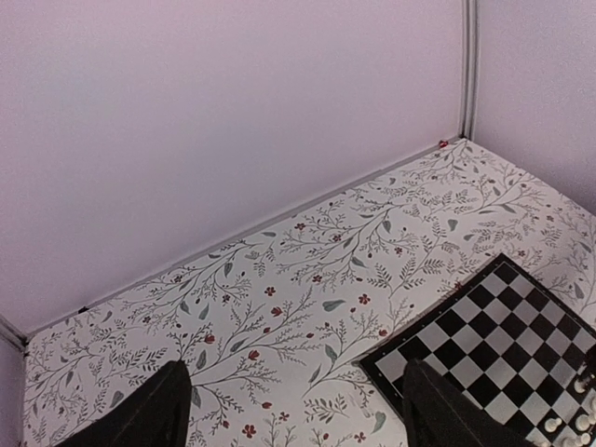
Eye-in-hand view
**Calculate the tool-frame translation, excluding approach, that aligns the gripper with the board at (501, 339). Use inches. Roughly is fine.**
right 10 inches; down 7 inches

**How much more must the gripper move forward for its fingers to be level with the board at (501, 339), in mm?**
approx. 164 millimetres

